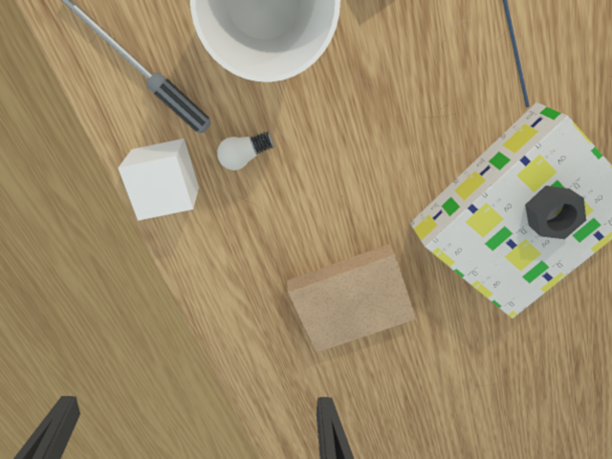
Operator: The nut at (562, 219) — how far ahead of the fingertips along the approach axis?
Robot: 27.7 centimeters.
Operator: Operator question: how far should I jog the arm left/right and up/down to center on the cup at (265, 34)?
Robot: Right by 1.1 centimeters, up by 5.2 centimeters.
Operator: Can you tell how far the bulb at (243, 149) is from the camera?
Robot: 40.7 centimeters.
